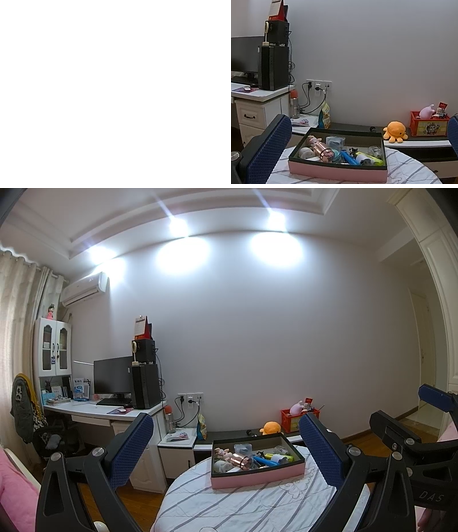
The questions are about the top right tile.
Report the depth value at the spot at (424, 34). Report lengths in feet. 4.8 ft.
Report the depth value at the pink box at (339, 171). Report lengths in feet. 1.6 ft.
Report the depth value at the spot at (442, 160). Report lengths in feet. 4.1 ft.
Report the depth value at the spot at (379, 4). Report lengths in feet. 4.9 ft.
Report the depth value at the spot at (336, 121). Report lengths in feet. 5.8 ft.
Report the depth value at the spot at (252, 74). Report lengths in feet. 5.8 ft.
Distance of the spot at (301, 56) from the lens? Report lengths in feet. 5.7 ft.
